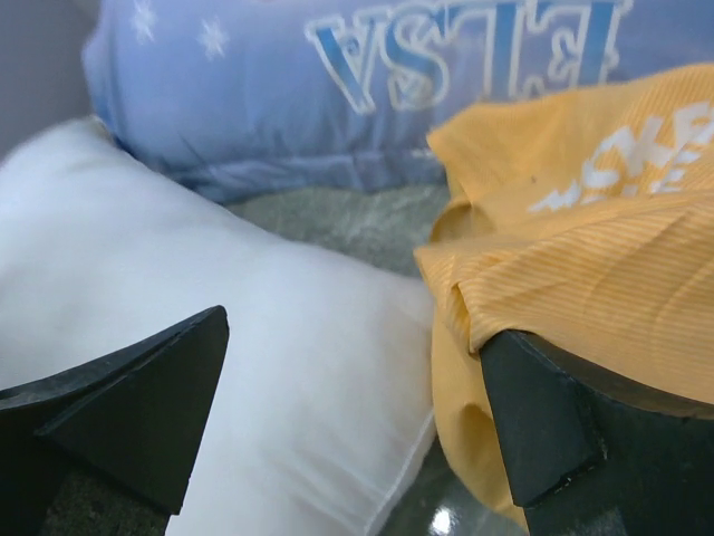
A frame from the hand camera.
[request] How far does the camera sit from the spot at [571, 402]? (in metres)
[reply] 0.082 m
[request] Which is further into the scene, the spot at [65, 284] or the spot at [311, 104]?
[reply] the spot at [311, 104]
[request] From where this photo was taken, how far away is the spot at [357, 422]? (in metres)
[reply] 0.248 m
[request] Which object lies further away from the lens, the spot at [638, 245] or the spot at [427, 35]?
[reply] the spot at [427, 35]
[request] Report the depth value at the spot at [546, 481]. (in metres)
[reply] 0.093 m
[request] Please determine how far apart the spot at [65, 284] and the spot at [546, 481] are. (in metres)
[reply] 0.340 m
